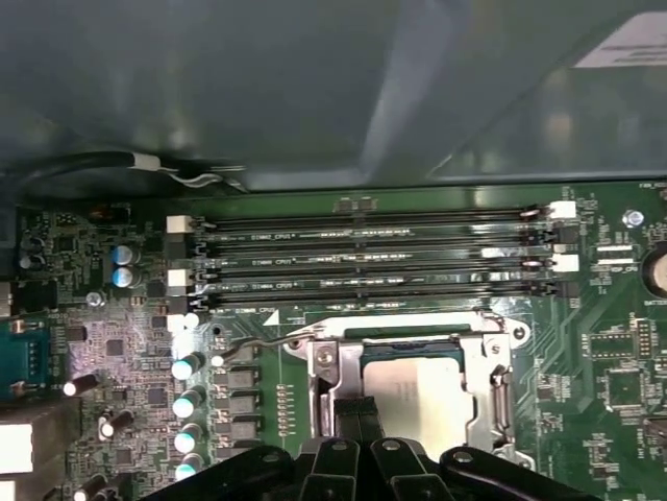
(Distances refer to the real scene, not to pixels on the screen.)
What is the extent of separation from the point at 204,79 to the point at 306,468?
9.3 cm

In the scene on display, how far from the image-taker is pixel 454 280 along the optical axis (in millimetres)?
172

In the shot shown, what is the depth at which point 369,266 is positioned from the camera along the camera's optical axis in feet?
0.56

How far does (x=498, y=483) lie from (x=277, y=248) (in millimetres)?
112

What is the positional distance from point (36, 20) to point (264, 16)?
33mm

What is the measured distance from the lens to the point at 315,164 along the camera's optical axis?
0.15 metres

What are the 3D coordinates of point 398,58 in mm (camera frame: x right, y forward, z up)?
(12, 73, 35)

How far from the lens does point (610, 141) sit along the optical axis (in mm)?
123

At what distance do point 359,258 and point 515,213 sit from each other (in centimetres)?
6.8

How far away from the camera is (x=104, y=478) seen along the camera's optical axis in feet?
0.55

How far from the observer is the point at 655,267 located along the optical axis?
6.68 inches

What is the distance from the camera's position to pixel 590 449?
0.17m

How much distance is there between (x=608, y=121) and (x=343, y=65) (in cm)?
7.3

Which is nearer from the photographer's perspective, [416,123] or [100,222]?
[416,123]

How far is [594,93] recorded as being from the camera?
0.09m

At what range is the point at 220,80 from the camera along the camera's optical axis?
81mm

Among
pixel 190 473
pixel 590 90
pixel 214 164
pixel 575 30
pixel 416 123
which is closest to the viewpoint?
pixel 575 30

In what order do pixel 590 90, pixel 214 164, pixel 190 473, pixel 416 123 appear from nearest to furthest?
pixel 590 90 → pixel 416 123 → pixel 214 164 → pixel 190 473

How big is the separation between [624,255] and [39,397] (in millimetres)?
250

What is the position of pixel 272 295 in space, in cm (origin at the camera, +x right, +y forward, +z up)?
(-2.4, 17.2, -1.7)

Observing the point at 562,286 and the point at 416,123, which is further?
the point at 562,286

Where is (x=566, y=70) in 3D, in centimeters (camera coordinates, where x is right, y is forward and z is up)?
(4.3, 7.5, 3.4)

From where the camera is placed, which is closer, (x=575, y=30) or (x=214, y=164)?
(x=575, y=30)
